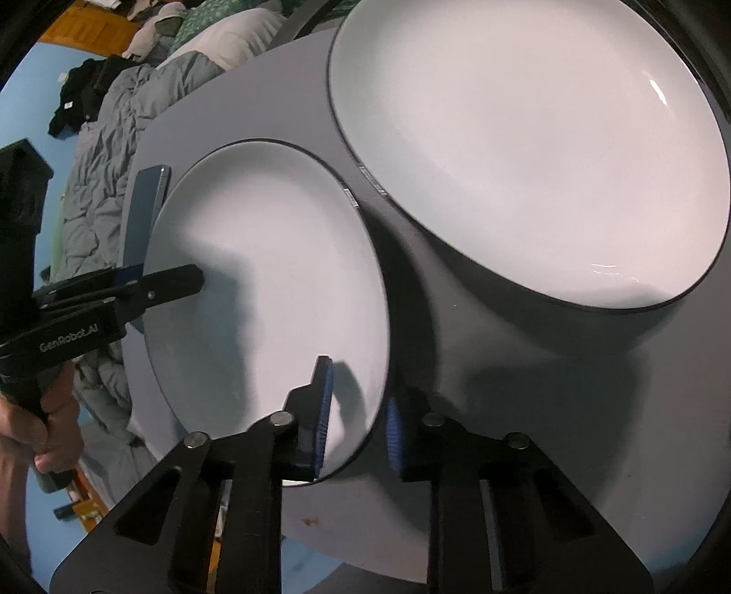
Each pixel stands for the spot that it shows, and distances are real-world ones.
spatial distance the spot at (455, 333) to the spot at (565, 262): 0.055 metres
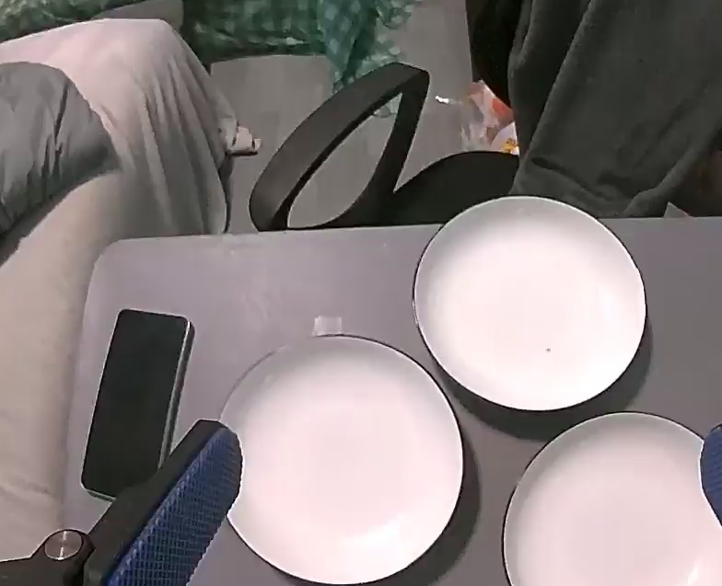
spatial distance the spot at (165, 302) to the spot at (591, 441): 0.336 metres
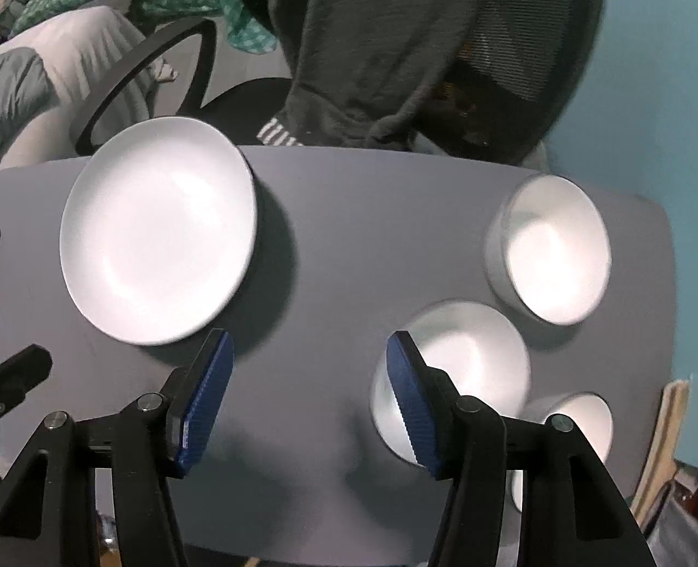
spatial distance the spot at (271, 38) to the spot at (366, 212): 1.112 metres
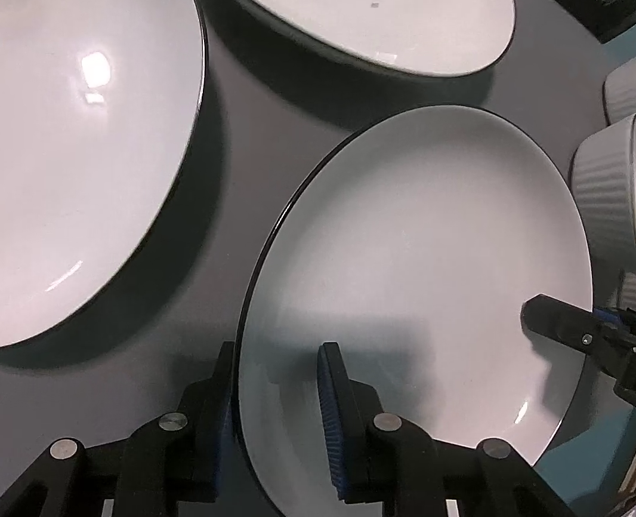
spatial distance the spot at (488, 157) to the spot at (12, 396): 0.222 metres
